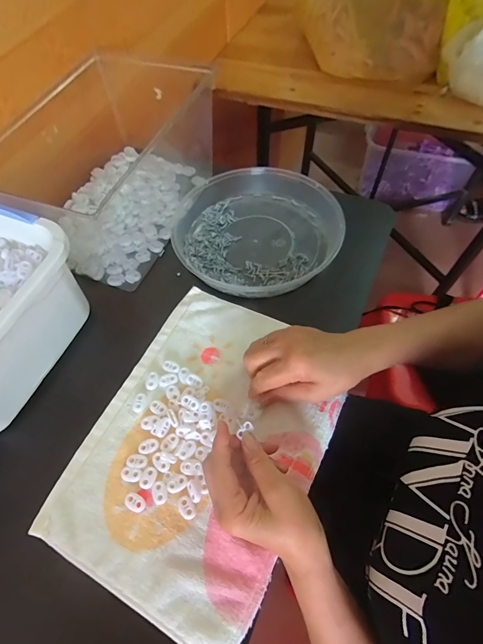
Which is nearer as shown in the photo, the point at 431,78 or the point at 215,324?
the point at 215,324

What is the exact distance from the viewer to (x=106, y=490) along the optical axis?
1.052 ft

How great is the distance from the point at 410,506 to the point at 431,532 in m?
0.031

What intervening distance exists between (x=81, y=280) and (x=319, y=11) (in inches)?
30.97

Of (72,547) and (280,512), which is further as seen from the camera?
(72,547)

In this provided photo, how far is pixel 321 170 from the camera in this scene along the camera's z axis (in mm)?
1651

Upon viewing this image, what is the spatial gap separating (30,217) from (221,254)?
24.0 cm

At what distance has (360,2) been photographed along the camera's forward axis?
738 millimetres

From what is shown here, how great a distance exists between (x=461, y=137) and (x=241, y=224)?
48.9cm

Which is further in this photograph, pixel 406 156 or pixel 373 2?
pixel 406 156

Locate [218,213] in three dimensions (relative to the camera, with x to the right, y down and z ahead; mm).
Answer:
(-39, -165, 550)

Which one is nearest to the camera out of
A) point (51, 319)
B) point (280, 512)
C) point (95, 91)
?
point (280, 512)

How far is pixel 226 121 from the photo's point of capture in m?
1.416

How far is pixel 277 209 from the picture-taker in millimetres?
559

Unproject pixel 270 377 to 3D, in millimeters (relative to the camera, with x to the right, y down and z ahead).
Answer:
(27, 57, 326)

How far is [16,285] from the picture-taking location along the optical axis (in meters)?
0.374

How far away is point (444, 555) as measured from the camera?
226 mm

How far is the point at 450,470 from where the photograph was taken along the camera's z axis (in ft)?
0.868

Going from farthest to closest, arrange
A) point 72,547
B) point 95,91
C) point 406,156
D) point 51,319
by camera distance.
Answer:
point 406,156
point 95,91
point 51,319
point 72,547

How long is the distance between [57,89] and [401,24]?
25.36 inches

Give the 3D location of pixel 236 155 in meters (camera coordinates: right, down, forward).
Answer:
(-0.033, -0.707, 1.563)

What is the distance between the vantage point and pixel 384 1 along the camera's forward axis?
715 mm

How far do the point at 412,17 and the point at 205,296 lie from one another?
69.1cm
